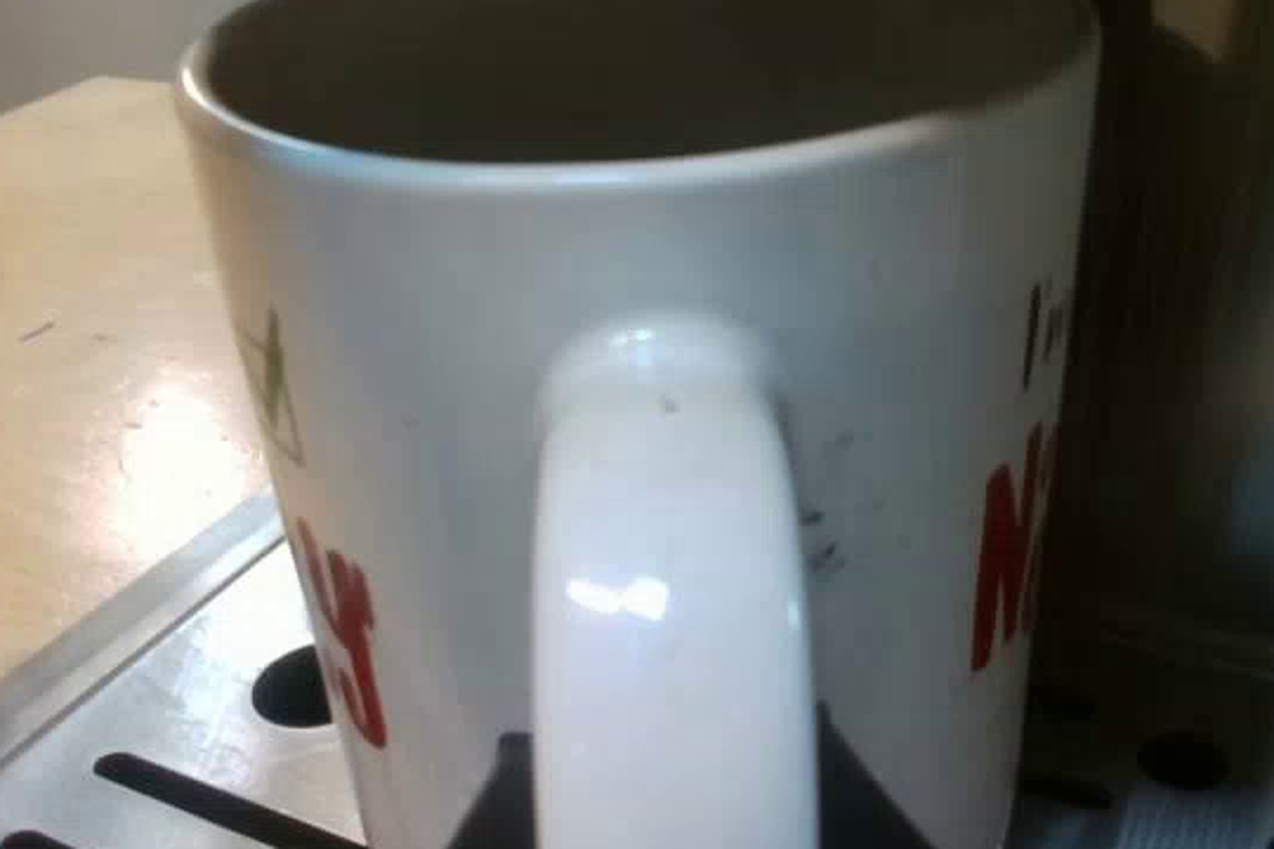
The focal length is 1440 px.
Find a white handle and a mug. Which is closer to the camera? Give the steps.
White handle: pixel (668, 692), depth ~ 8.2 cm
Mug: pixel (600, 218), depth ~ 10.2 cm
Compare the depths: 8.2 < 10.2
Closer to the camera: white handle
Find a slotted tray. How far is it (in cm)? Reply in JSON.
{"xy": [128, 831], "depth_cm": 18.1}
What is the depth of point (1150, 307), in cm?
17.9
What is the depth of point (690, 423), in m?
0.10
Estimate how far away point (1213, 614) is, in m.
0.20
